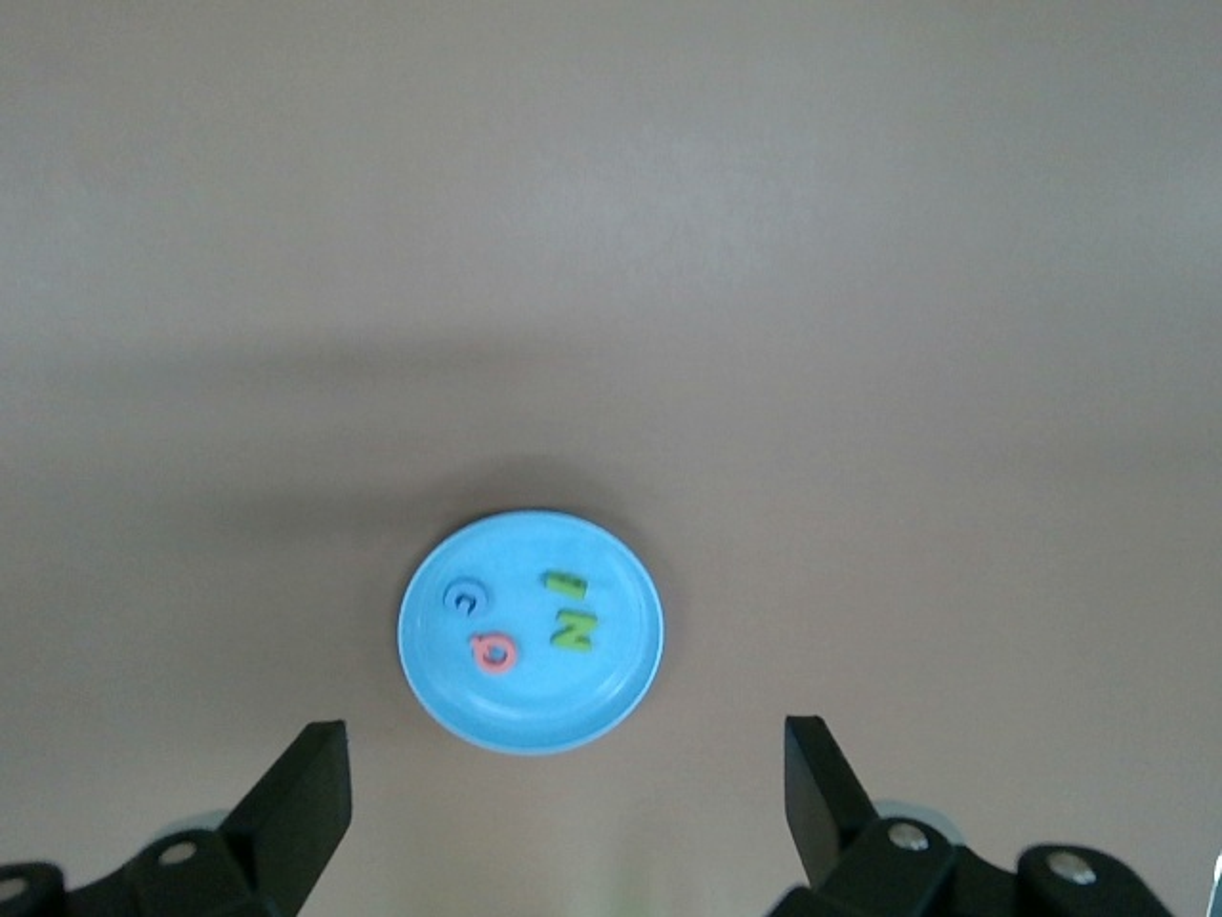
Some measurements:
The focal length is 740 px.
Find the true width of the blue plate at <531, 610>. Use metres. Something like 0.196 metres.
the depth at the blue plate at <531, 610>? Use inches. 22.4 inches or so.
